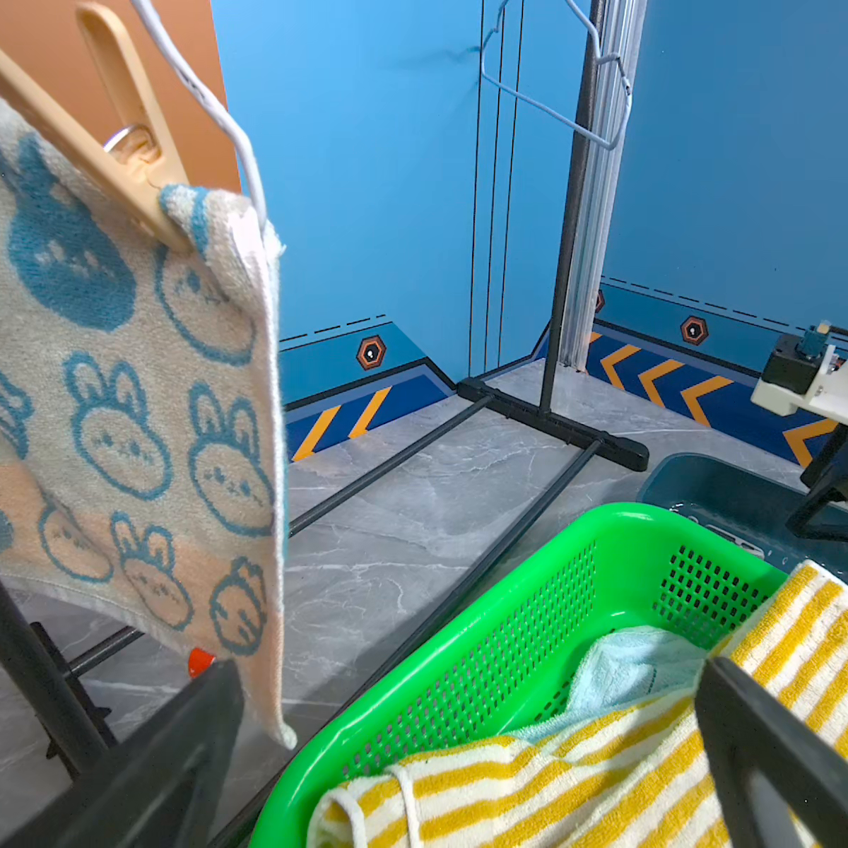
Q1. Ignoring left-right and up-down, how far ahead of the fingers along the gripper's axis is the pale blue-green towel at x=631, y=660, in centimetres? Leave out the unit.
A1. 19.5

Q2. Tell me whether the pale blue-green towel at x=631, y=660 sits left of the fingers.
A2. No.

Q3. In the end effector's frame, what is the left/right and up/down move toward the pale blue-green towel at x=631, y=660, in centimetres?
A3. right by 12.6; down by 24.8

